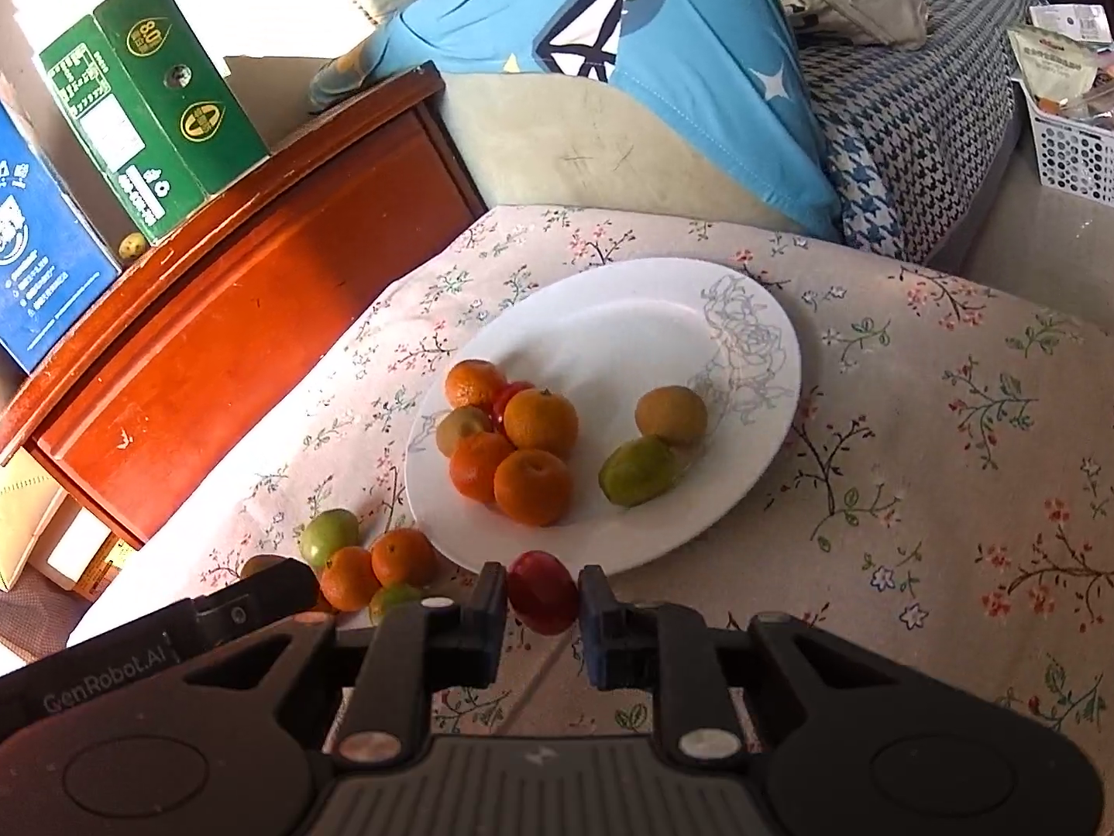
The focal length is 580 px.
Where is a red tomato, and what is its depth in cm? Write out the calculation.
Pixel: (497, 412)
Edge pixels: (492, 421), (524, 380)
Span in pixels = √((524 − 492)² + (421 − 380)²) = 52 px
True span ≈ 2.7 cm
Depth = focal length × true span ÷ span in pixels = 580 × 2.7 ÷ 52 = 30.1 cm
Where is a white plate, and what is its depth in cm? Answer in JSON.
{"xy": [617, 331], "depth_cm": 30.9}
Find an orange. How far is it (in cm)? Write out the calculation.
Pixel: (531, 482)
Edge pixels: (494, 488), (572, 488)
Span in pixels = 572 − 494 = 78 px
True span ≈ 3.2 cm
Depth = focal length × true span ÷ span in pixels = 580 × 3.2 ÷ 78 = 23.8 cm
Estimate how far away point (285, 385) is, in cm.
45.9
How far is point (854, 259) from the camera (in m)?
0.26
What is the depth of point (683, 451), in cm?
23.2
